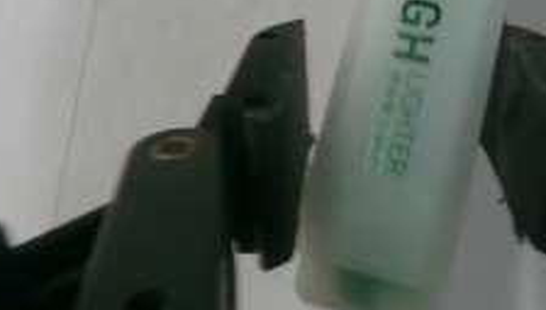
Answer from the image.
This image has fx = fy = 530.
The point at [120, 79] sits 161 mm from the camera.
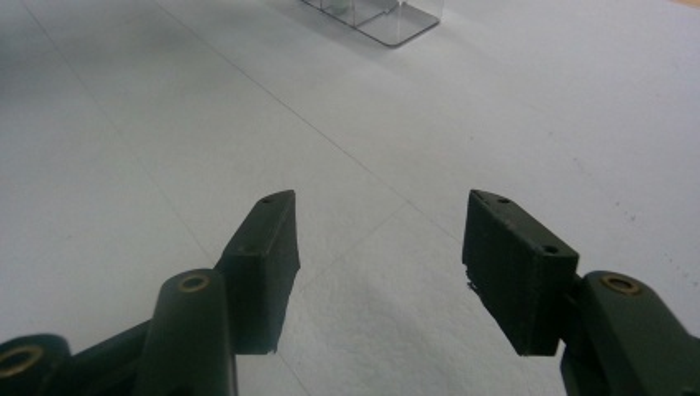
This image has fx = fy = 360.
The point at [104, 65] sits 275 mm from the camera.
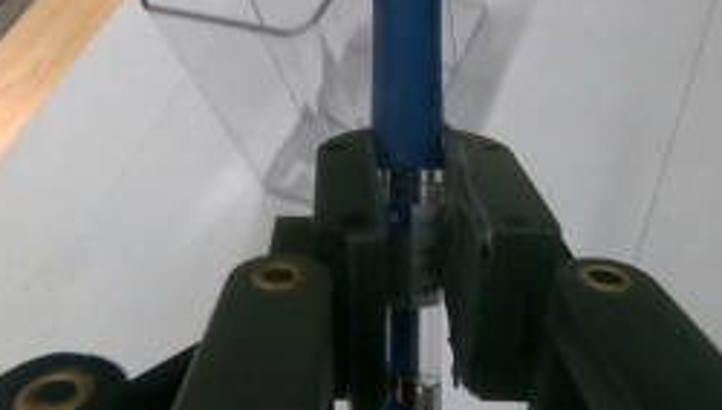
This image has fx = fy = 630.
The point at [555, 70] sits 269 mm from the camera.
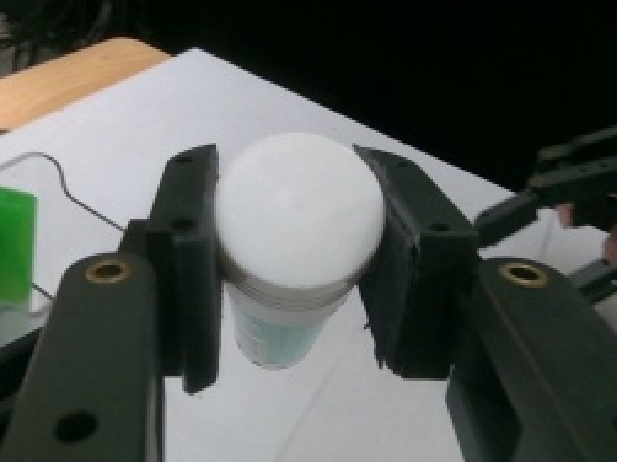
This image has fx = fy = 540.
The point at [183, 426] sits 253 mm from the camera.
